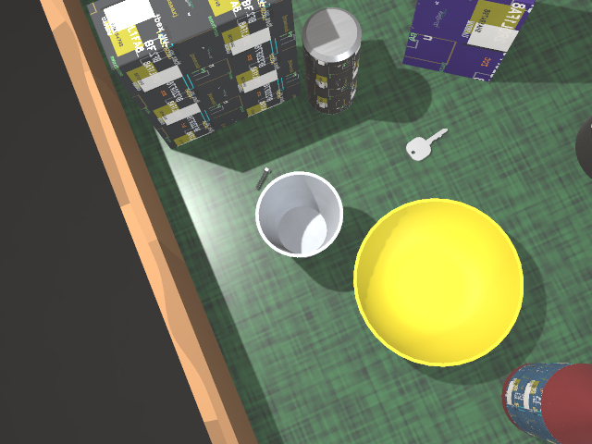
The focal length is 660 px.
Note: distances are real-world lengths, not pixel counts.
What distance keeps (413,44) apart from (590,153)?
0.206m

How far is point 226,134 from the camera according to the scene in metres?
0.708

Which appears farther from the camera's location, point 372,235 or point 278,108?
point 278,108

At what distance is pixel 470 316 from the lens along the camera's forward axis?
64.8cm

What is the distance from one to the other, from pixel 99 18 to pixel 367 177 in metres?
0.308

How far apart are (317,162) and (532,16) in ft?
0.938

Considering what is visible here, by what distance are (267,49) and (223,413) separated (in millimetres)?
316

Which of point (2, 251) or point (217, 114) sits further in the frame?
point (2, 251)

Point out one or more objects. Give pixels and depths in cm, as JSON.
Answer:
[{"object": "key", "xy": [422, 146], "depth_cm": 69.2}, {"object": "can", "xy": [331, 58], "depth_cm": 57.8}, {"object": "cup", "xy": [299, 214], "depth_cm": 68.2}, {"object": "bowl", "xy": [438, 282], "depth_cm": 66.1}]

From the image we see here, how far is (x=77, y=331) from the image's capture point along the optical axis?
53.97 inches

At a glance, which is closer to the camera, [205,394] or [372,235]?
[205,394]

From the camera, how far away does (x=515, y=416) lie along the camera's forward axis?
0.602m

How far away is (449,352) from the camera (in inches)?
24.50

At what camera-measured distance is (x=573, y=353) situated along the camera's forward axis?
64.5cm

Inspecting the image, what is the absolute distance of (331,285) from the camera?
0.670 m

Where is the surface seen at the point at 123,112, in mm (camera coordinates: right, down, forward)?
(-186, -118, 711)

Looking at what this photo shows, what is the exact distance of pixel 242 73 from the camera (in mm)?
609

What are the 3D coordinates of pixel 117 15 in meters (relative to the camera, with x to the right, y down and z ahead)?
(-0.141, -0.163, 0.521)
